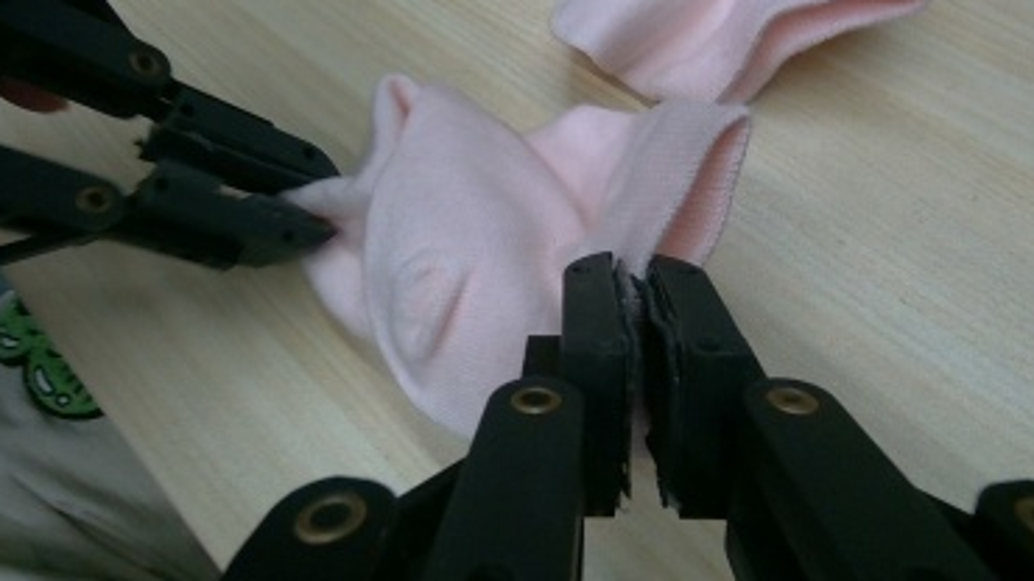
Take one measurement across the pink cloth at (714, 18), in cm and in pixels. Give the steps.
Physical span ≈ 7.6 cm
Edge pixels: (554, 18), (890, 18)
Span in pixels = 890 - 554 = 336 px
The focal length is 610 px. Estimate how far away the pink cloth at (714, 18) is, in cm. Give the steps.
Distance from the camera = focal length × physical span / span in pixels = 610 × 7.6 / 336 = 13.8 cm
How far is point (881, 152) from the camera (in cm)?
14.6
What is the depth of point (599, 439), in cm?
7.5
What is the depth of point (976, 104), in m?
0.146
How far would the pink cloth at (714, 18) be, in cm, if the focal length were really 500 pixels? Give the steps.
Distance from the camera = focal length × physical span / span in pixels = 500 × 7.6 / 336 = 11.3 cm
